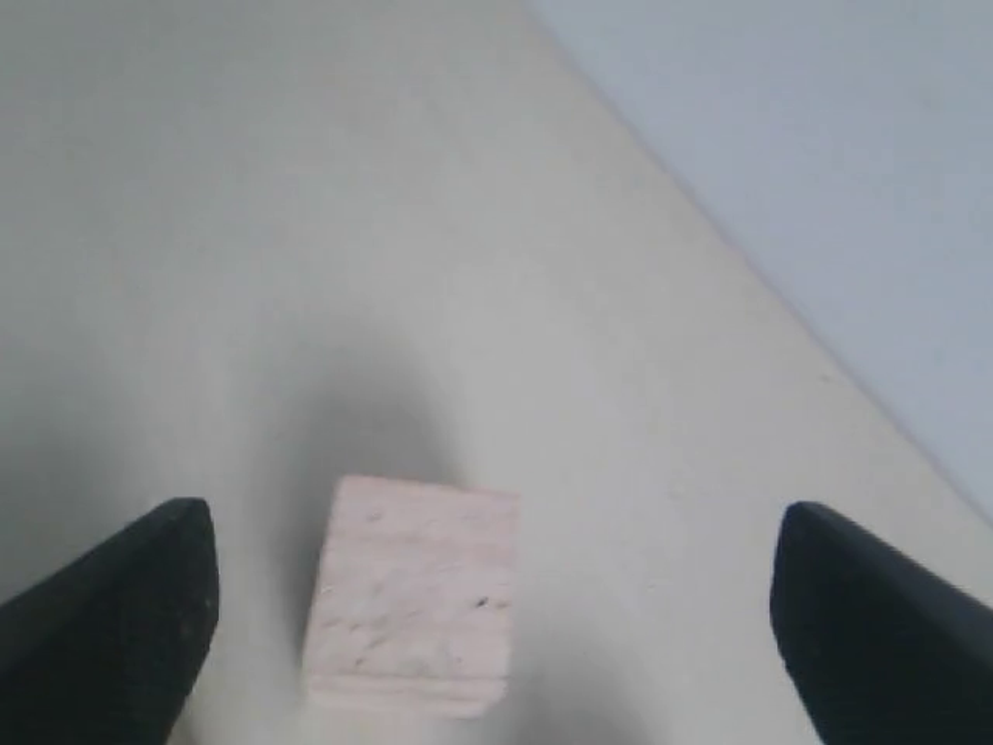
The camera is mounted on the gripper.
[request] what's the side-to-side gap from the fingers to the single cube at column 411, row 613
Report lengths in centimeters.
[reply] Left by 2.3 centimeters
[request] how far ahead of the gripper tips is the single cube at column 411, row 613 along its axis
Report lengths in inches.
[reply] 3.4 inches
